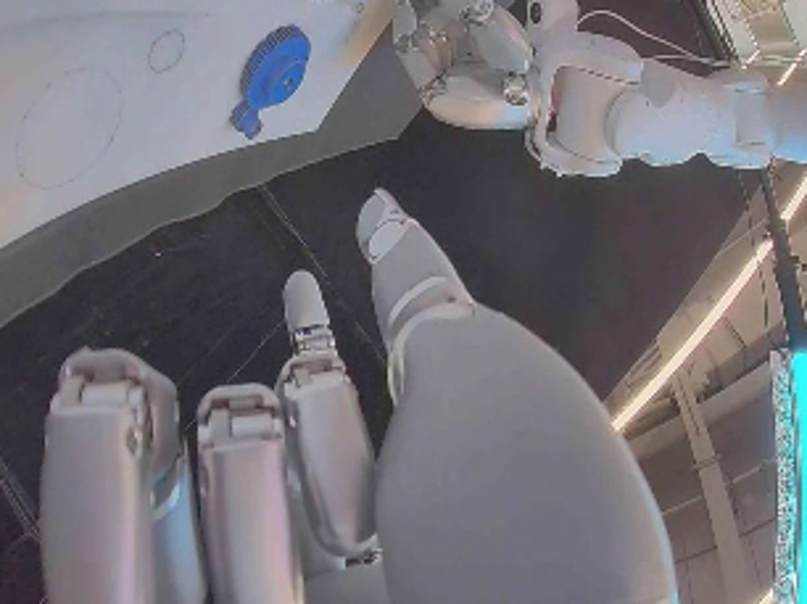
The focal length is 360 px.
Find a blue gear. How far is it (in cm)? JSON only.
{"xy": [272, 72], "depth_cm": 22.3}
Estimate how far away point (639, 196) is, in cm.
105.2
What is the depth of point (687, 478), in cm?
203.2
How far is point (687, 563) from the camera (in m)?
1.995
